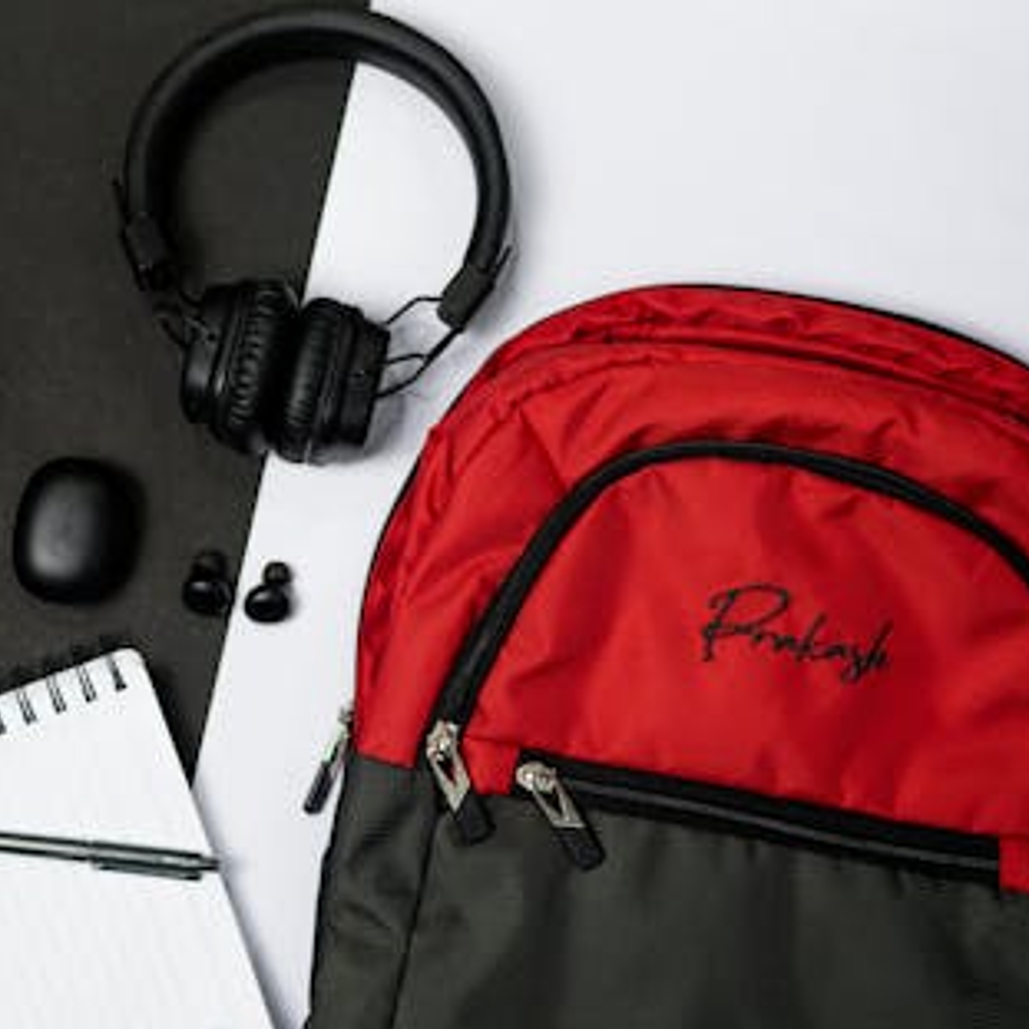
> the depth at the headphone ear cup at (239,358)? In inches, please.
36.8 inches
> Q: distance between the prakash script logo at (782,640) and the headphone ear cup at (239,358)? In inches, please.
9.5 inches
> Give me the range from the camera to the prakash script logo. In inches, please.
35.3 inches
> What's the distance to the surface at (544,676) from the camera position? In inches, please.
35.9 inches
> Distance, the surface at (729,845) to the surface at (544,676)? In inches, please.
3.8 inches
